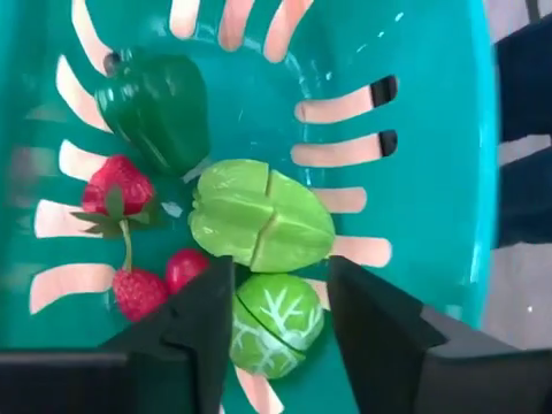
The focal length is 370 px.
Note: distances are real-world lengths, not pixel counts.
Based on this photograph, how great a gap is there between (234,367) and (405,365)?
0.131m

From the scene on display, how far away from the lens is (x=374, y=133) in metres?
0.195

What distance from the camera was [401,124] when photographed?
0.178 meters

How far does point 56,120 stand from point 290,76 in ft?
0.437

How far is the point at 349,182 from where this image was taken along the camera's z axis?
0.681ft

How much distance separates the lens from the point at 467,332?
6.5 cm

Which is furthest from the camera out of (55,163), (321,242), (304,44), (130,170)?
(304,44)

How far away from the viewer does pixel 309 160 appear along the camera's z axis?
22.4 centimetres

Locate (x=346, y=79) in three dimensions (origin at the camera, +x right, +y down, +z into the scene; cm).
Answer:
(3.9, -7.1, 21.0)

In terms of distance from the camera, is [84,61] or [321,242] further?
[321,242]

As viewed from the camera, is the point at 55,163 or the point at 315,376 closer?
the point at 55,163

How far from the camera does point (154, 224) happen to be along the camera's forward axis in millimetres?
176

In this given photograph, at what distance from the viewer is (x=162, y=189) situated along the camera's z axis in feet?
0.583

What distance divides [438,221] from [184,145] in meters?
0.113

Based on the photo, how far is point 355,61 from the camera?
201mm

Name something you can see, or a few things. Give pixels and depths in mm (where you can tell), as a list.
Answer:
- dark green pepper (153, 109): 156 mm
- pale green ball (280, 328): 171 mm
- red cherry (185, 270)

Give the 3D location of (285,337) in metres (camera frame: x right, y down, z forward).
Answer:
(0.004, 0.060, 0.173)

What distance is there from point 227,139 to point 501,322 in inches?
61.99
